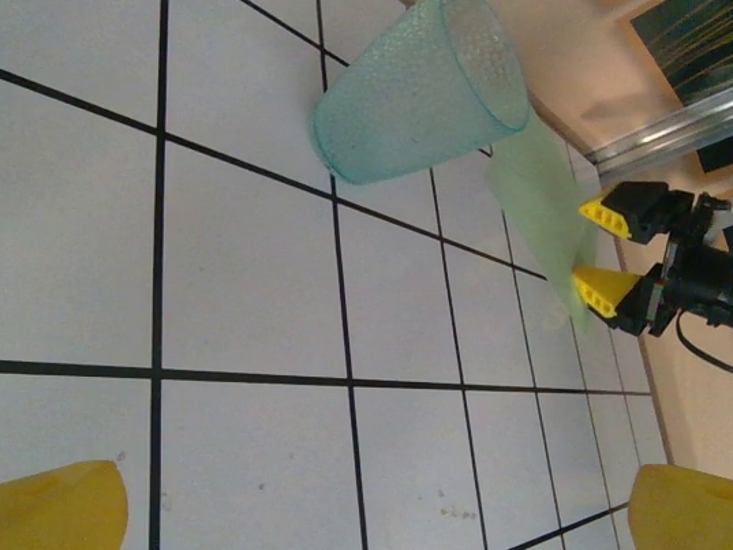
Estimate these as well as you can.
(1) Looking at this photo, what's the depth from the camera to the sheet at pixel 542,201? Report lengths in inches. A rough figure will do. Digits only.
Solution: 21
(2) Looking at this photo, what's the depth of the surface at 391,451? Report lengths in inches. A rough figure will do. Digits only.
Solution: 11
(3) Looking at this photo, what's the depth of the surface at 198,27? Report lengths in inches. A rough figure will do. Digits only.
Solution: 10
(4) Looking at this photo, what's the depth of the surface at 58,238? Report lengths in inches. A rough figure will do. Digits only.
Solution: 7
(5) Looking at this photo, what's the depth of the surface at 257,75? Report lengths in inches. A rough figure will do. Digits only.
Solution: 11
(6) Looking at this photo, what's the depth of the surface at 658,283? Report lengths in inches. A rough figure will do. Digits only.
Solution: 17
